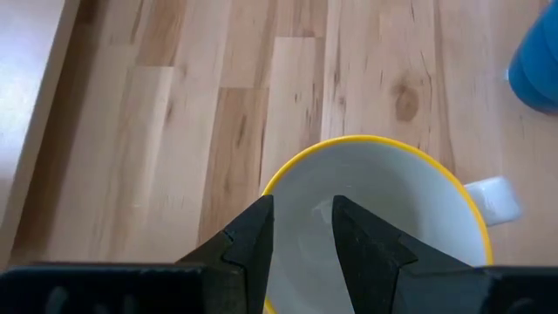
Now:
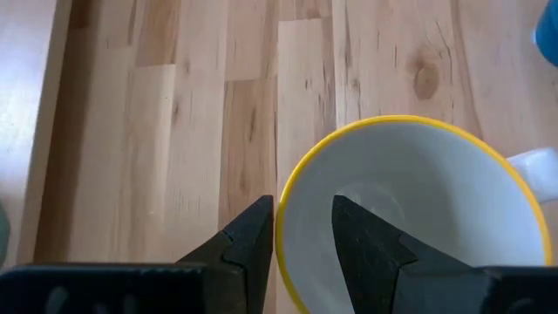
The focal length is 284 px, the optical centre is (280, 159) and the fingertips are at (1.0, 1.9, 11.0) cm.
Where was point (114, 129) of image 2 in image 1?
[108, 123]
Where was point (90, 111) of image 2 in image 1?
[86, 103]
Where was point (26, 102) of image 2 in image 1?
[25, 90]
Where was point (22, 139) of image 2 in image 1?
[17, 124]
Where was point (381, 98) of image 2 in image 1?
[364, 117]
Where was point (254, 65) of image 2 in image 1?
[248, 75]
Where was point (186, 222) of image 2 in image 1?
[168, 221]
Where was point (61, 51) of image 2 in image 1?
[65, 44]
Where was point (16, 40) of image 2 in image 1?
[18, 31]
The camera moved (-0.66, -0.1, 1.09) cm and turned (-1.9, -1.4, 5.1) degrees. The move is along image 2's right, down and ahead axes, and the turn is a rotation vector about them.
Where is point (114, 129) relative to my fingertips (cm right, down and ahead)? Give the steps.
Same point in image 1: (108, 123)
Lens distortion: small
With the camera's turn undone = (108, 123) rotated by (1.9, 1.4, -5.1) degrees = (114, 129)
Shift in x = 114 - 114 = 0 px, too small to triangulate
Depth ~ 23.6 cm
Right of the camera ~ -14.0 cm
Down from the camera ~ -2.5 cm
From the fingertips = (right, down, depth) - fingertips = (-14.0, -2.5, 23.6) - (1.0, 1.9, 11.0) = (-15.0, -4.4, 12.6) cm
Would the fingertips close on that exact spot? no
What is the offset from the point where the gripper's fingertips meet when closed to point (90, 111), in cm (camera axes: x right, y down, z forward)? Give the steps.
Same point in image 1: (86, 103)
Lens distortion: small
With the camera's turn undone = (86, 103) rotated by (1.9, 1.4, -5.1) degrees = (90, 111)
Shift in x = 90 - 90 = 0 px, too small to triangulate
Depth ~ 24.3 cm
Right of the camera ~ -16.5 cm
Down from the camera ~ -4.2 cm
From the fingertips = (right, down, depth) - fingertips = (-16.5, -4.2, 24.3) - (1.0, 1.9, 11.0) = (-17.5, -6.1, 13.3) cm
Would the fingertips close on that exact spot? no
